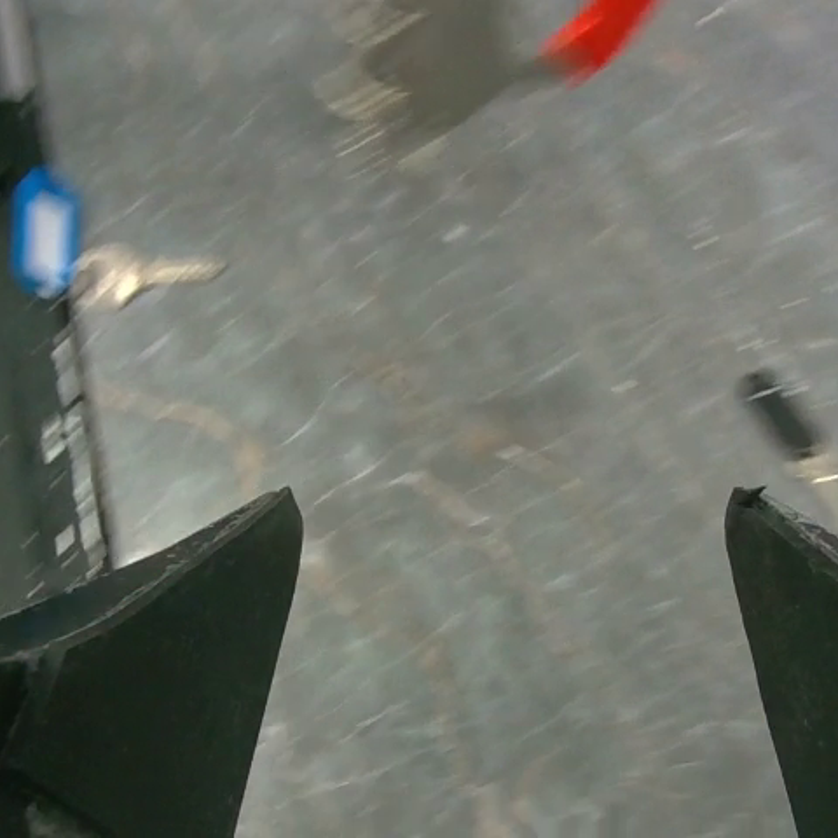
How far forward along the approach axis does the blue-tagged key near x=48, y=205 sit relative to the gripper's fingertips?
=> 17.7 centimeters
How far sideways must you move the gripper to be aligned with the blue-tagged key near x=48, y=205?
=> 18.9 centimeters left
